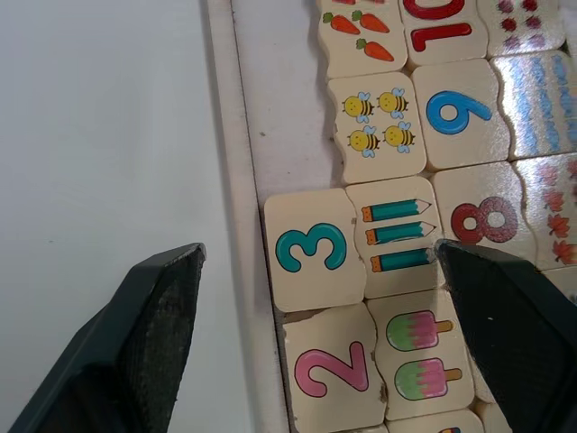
The distance between the lens and point [153, 55] is 0.125 metres.
The distance between the camera and point [390, 150] comes out to 0.116 metres.
Point [239, 187] appears at a camera distance of 0.117 metres.
